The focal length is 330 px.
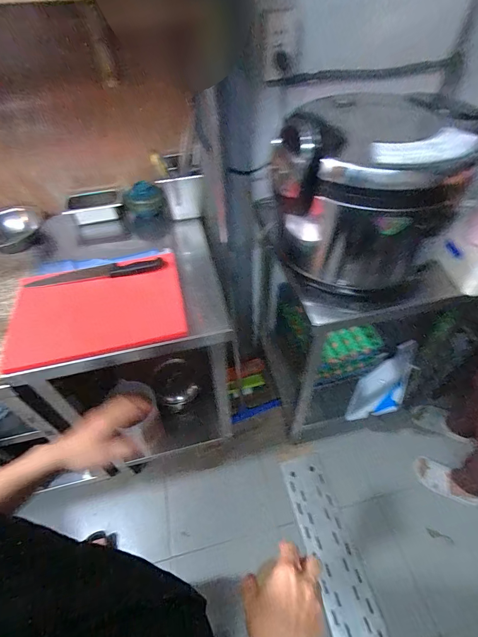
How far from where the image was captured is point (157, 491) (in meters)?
1.33

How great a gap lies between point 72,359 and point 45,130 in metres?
0.79

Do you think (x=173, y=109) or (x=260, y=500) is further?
(x=260, y=500)

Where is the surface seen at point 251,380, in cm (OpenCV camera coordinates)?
(5.8, 28.7, 149.7)

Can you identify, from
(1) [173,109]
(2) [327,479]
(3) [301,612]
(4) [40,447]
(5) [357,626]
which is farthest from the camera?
(2) [327,479]

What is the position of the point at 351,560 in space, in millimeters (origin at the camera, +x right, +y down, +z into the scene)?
(399, 855, 1152)

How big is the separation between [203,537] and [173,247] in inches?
42.40

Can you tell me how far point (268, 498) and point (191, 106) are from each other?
4.454 feet

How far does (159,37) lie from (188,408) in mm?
1100

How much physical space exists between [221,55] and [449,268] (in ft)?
2.13

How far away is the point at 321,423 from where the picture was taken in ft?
4.53

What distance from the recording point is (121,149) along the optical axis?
0.97m

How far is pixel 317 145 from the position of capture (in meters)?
0.57

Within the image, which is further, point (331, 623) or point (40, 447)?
point (331, 623)

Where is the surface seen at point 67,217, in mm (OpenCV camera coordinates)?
(-506, -298, 961)

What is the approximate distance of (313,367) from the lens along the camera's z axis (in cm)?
137.2

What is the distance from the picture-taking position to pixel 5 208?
3.101ft

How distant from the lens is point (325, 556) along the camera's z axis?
116.4 cm

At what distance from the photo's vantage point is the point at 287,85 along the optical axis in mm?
829

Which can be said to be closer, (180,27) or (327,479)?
(180,27)

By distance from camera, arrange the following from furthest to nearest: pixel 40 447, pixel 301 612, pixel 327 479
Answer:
pixel 327 479
pixel 40 447
pixel 301 612

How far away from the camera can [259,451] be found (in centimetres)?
140.9

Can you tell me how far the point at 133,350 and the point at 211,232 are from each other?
0.48 metres
